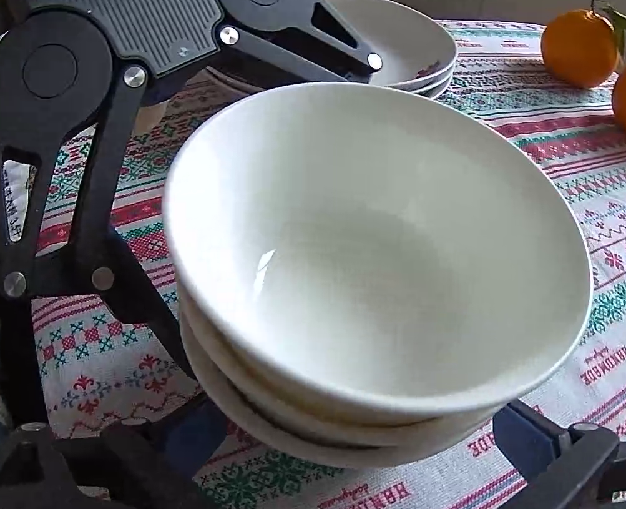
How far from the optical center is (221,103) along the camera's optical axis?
0.304 m

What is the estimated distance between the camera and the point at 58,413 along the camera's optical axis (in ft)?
0.521

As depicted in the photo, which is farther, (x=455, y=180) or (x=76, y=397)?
(x=76, y=397)

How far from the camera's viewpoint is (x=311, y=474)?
15.4 cm

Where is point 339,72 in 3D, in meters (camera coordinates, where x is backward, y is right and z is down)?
(-0.187, 0.010, -0.077)

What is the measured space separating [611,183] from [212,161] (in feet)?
0.972

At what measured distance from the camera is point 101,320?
187 millimetres

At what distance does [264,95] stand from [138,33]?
2.02 inches

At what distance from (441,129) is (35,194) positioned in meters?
0.122

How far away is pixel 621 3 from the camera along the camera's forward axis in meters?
0.779

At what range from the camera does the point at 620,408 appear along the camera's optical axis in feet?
0.573

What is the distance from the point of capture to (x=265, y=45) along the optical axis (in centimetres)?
16.0

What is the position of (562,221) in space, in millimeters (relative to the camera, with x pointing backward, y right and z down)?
(-113, 67, -10)

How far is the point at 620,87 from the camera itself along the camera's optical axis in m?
0.325

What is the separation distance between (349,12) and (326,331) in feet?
1.009

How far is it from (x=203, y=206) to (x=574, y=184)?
265 millimetres

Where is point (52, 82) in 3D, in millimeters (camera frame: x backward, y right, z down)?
(-116, -78, -52)

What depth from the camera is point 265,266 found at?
141mm

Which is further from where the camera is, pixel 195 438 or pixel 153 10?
pixel 153 10

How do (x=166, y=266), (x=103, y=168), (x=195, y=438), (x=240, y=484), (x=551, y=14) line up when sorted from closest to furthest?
(x=195, y=438) → (x=103, y=168) → (x=240, y=484) → (x=166, y=266) → (x=551, y=14)

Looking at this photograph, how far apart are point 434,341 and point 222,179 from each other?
0.247 feet

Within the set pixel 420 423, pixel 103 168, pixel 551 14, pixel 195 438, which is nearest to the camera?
pixel 420 423

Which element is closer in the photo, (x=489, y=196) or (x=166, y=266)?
(x=489, y=196)
